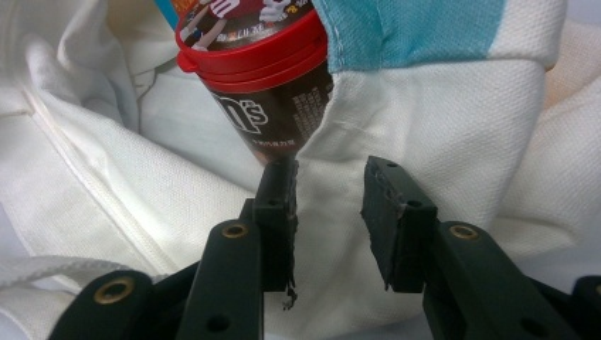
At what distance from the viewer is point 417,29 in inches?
3.96

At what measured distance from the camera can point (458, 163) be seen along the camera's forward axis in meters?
0.095

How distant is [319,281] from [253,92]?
73 millimetres

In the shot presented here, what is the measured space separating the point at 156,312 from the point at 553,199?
110 millimetres

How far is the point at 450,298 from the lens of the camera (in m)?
0.064

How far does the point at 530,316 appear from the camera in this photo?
4.7 centimetres

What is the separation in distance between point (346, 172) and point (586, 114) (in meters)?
0.073

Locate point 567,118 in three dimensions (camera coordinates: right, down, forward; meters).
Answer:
(0.080, -0.015, 0.091)

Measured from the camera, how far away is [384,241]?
79 millimetres

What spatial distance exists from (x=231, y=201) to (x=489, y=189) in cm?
9.1

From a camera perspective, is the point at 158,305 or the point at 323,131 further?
the point at 323,131

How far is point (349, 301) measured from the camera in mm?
115

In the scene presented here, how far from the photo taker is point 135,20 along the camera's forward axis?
24.5 centimetres

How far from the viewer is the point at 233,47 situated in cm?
9.3

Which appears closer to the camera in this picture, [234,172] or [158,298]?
[158,298]

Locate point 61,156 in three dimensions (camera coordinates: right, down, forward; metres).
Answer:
(-0.117, -0.006, 0.150)

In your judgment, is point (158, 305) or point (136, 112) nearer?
point (158, 305)
